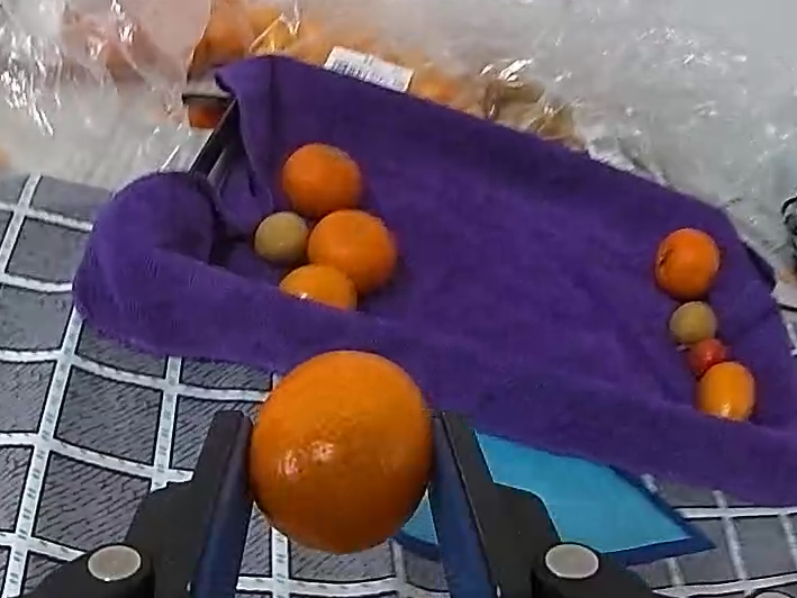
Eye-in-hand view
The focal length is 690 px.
(1) Is the part of the purple towel at 522,305 lost if only the left half of the frame is kept?
Solution: Yes.
(2) If this photo were rotated 180 degrees, which side would the purple towel at 522,305 be on, right or left?
Solution: Left.
